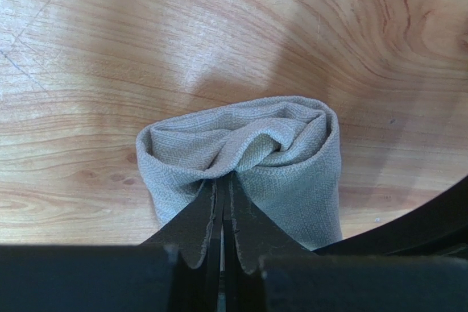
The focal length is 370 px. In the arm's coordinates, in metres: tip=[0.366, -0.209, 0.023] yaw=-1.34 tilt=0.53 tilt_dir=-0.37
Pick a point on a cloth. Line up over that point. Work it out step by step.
Cloth: at (266, 138)
Where the gripper would land: (214, 164)
Gap right in the picture ≈ 0.014 m
Gap up in the picture ≈ 0.021 m
Picture right, in the arm's axes = (cos(yaw), sin(yaw)) = (cos(-1.34), sin(-1.34)) = (0.229, -0.973)
Picture up, in the arm's axes = (-sin(yaw), cos(yaw)) = (0.973, 0.229)
Move = gap right × picture right + gap up × picture up = 0.014 × (0.229, -0.973) + 0.021 × (0.973, 0.229) = (0.024, -0.009) m
New position = tip + move = (0.366, -0.209) + (0.024, -0.009) = (0.390, -0.218) m
Length of the move = √(0.024² + (-0.009)²) = 0.026 m
Lined up before the move (within 0.02 m)? 0.026 ≥ 0.02, so no
